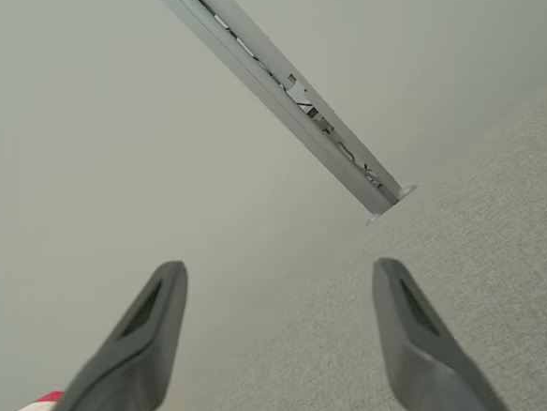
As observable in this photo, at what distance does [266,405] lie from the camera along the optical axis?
0.358m

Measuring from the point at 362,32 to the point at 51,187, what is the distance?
0.551m

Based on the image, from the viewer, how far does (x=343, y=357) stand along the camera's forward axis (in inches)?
12.93

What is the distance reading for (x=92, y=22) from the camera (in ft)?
2.124

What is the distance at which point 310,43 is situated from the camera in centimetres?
65.6

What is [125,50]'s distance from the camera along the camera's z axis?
2.181 feet

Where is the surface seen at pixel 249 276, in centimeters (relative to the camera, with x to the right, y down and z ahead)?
(-4.3, 12.6, 83.0)

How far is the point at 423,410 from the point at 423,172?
2.263 feet

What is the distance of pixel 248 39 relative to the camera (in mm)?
652

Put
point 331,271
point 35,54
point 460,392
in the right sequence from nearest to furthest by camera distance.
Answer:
1. point 460,392
2. point 331,271
3. point 35,54

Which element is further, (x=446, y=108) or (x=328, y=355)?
(x=446, y=108)

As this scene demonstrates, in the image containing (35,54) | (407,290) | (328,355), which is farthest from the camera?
(35,54)

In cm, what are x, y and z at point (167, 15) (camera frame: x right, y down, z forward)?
(-14.9, -26.6, 64.3)

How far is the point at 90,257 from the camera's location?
2.725 feet

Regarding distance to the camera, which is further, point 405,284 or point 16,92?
point 16,92

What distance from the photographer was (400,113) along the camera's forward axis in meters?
0.692

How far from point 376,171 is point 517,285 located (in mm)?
488

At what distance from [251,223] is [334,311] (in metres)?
0.411

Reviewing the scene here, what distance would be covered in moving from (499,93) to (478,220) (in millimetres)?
416

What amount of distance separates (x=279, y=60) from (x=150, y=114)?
21.3cm

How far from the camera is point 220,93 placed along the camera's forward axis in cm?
68.9

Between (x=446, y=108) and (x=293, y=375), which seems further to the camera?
(x=446, y=108)

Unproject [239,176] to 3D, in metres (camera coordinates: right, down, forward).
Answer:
(-0.055, -0.046, 0.746)
